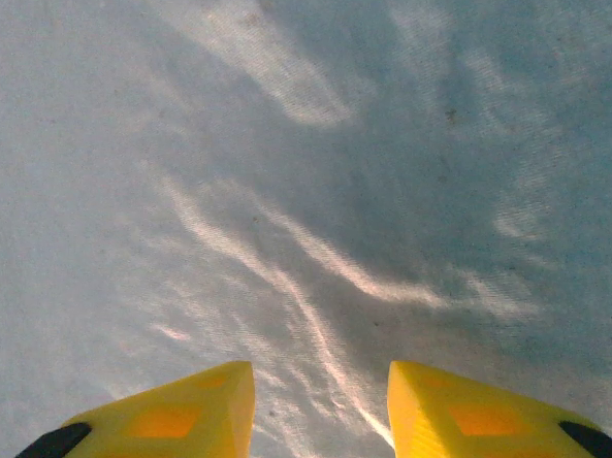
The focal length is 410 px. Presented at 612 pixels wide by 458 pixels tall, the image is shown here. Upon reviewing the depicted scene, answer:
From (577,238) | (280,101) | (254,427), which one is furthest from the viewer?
(254,427)

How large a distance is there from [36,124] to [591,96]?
7.13 inches

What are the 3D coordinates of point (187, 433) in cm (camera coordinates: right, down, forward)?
(-1.8, 3.2, 6.2)

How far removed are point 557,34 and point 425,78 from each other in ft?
0.082

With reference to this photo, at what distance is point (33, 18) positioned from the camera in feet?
0.462

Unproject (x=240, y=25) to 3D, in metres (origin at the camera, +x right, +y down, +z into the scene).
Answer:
(-0.017, -0.053, 0.104)

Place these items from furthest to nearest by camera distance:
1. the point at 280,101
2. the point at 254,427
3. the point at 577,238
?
the point at 254,427 > the point at 280,101 > the point at 577,238

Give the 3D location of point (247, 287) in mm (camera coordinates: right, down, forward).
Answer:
(-19, 19, 132)

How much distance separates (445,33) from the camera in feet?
0.271

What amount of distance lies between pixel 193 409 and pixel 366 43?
83 mm

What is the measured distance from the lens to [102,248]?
16.3cm

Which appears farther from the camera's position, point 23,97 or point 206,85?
point 23,97

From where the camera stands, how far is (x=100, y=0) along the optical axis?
124 millimetres

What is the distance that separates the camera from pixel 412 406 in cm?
7.1

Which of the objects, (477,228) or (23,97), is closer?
(477,228)

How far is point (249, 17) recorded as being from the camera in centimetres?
10.2

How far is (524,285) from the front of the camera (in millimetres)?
90

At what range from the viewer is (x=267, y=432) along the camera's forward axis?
150 millimetres

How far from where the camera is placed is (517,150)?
8.3cm

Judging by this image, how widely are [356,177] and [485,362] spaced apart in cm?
5.7

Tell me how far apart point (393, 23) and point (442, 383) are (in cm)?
7.5

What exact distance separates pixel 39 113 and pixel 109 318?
0.087 metres

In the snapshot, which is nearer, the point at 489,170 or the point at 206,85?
the point at 489,170
